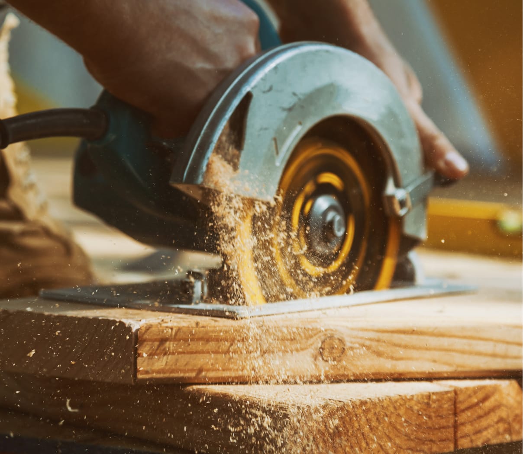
Guess how far the saw blade is from the lens.
a. 14 cm
b. 23 cm
c. 38 cm
d. 61 cm
d.
Please compute the straight-line distance between the saw blade located at (319, 228) and the spot at (378, 250).
a. 1 cm
b. 4 cm
c. 2 cm
d. 8 cm
d.
Estimate the real-world distance between the spot at (151, 359) and the spot at (157, 117).
a. 27 cm
b. 6 cm
c. 10 cm
d. 16 cm
d.
Distance of the spot at (378, 250) from the lens?
a. 652 cm
b. 305 cm
c. 143 cm
d. 67 cm
d.
Distance from camera to the spot at (157, 117) minus distance to the spot at (151, 359): what is it?
a. 25 cm
b. 15 cm
c. 41 cm
d. 9 cm
d.
What depth would a depth sensor at the camera report for the spot at (17, 260)?
a. 42 cm
b. 88 cm
b.
